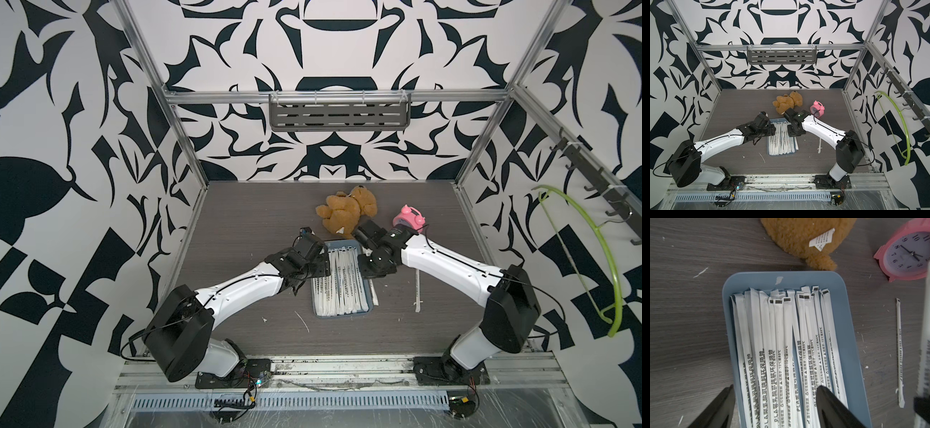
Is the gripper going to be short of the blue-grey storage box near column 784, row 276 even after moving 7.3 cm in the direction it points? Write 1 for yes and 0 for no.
1

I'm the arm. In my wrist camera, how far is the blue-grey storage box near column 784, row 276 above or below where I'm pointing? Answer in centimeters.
up 6.7

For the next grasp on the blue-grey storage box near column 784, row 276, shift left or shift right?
right

